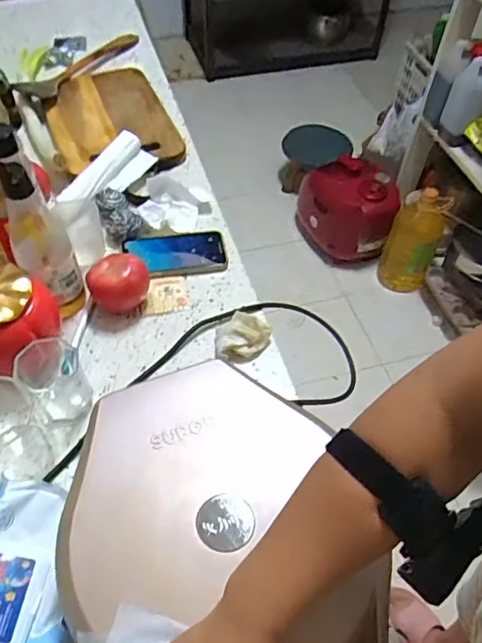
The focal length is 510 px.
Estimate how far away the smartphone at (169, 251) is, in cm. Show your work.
Edge pixels: (124, 251), (223, 242)
Actual size across the line of sight ~ 14.7 cm
Size in pixels = sqrt((223 - 124)**2 + (251 - 242)**2) = 99 px
Distance = focal length * actual size / size in pixels = 510 * 14.7 / 99 = 75.7 cm
